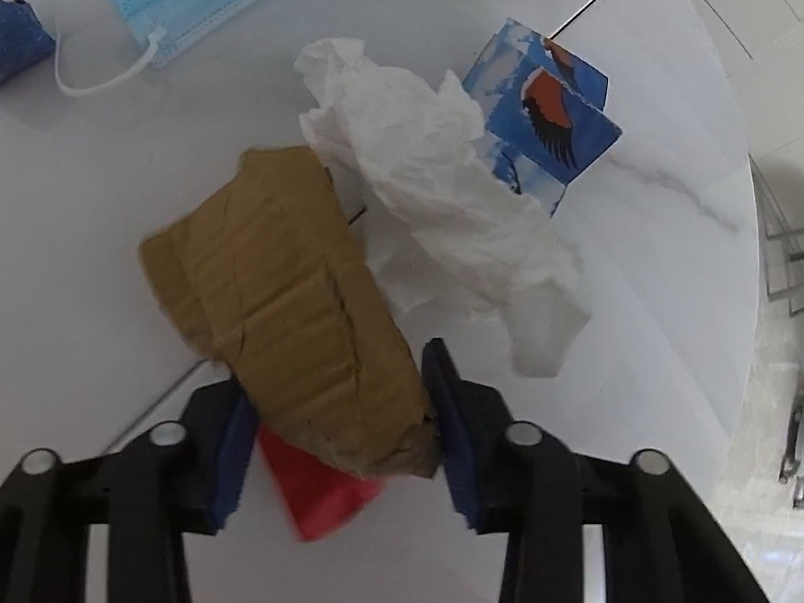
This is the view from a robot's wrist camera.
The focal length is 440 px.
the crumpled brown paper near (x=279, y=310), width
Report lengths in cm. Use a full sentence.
From the image, the width of the crumpled brown paper near (x=279, y=310) is estimated at 3.5 cm.
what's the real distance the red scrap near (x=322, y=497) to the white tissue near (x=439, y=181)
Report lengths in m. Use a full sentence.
In the real scene, the red scrap near (x=322, y=497) and the white tissue near (x=439, y=181) are separated by 0.086 m, point to point.
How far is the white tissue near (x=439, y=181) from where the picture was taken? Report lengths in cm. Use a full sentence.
Relative to the camera, the white tissue near (x=439, y=181) sits at a depth of 8.9 cm.
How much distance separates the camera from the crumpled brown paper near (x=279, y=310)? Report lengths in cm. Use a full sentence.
The z-distance from the camera to the crumpled brown paper near (x=279, y=310) is 8.5 cm.
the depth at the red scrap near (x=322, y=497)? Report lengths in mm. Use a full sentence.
From the viewpoint of this photo, the red scrap near (x=322, y=497) is 105 mm away.
